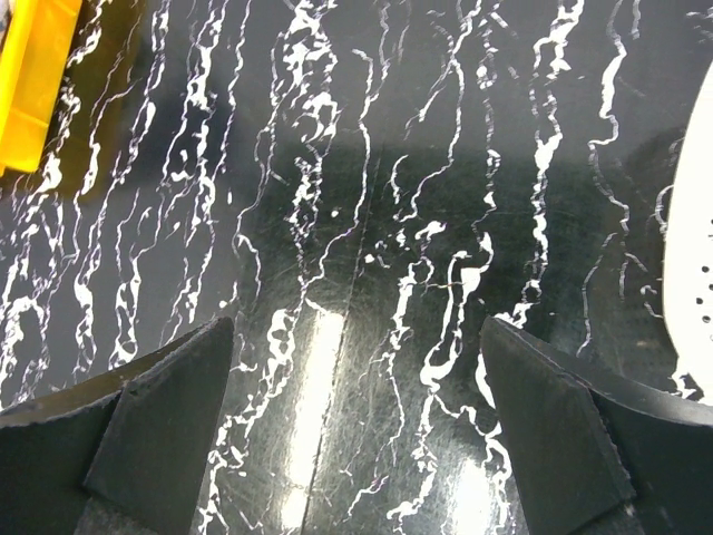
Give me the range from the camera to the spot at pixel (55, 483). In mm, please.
about 63mm
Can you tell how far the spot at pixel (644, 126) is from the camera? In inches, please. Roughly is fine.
about 12in
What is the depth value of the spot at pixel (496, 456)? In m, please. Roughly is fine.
about 0.31m
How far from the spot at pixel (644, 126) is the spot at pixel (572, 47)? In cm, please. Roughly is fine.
about 8cm
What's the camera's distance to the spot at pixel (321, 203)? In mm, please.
about 367mm
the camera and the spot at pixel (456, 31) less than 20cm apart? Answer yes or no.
no
